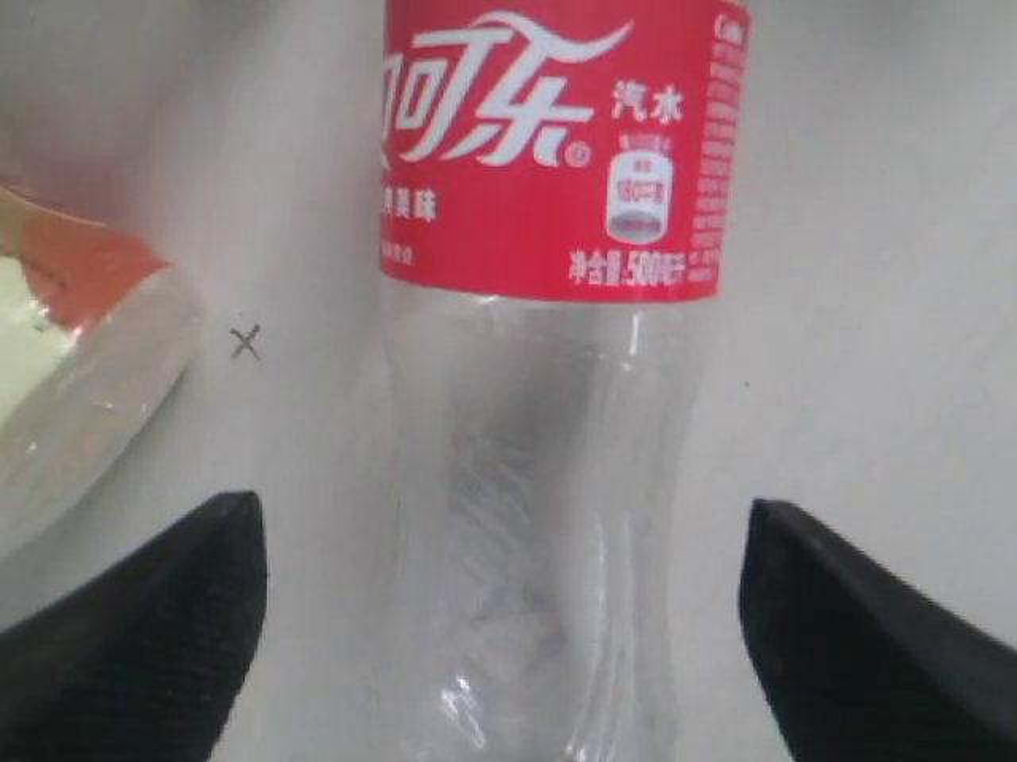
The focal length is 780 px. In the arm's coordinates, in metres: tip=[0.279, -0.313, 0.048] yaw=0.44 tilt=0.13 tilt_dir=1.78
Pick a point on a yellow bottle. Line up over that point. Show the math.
Yellow bottle: pixel (72, 389)
Where the gripper would land: (504, 415)
Offset right in the picture ≈ -0.074 m
Offset up in the picture ≈ 0.022 m
Picture right, in the arm's axes = (cos(yaw), sin(yaw)) = (cos(0.44), sin(0.44)) = (0.905, 0.426)
Picture up, in the arm's axes = (-sin(yaw), cos(yaw)) = (-0.426, 0.905)
Move = offset right × picture right + offset up × picture up = -0.074 × (0.905, 0.426) + 0.022 × (-0.426, 0.905) = (-0.076, -0.012) m
Target = tip + move = (0.279, -0.313) + (-0.076, -0.012) = (0.203, -0.325) m
Length of the move = √((-0.076)² + (-0.012)²) = 0.077 m
Lined up before moving (within 0.02 m)? 0.077 ≥ 0.02, so no
